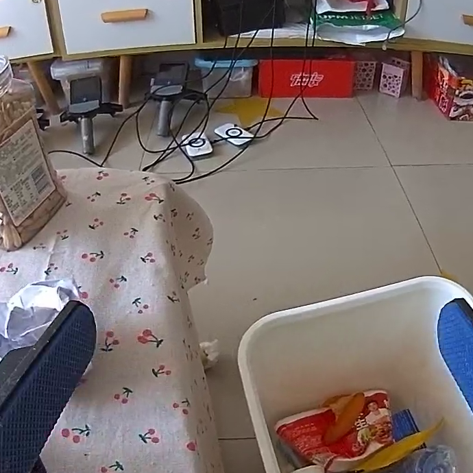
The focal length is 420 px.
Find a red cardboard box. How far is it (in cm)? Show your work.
Location: (304, 77)
Edge pixels: (258, 78), (354, 78)
Apparent size = 354 − 258 = 96 px
True size ≈ 28.0 cm
Distance = focal length × true size ÷ apparent size = 420 × 28.0 ÷ 96 = 122.5 cm
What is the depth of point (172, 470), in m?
0.202
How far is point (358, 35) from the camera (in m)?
1.029
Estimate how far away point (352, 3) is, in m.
1.056
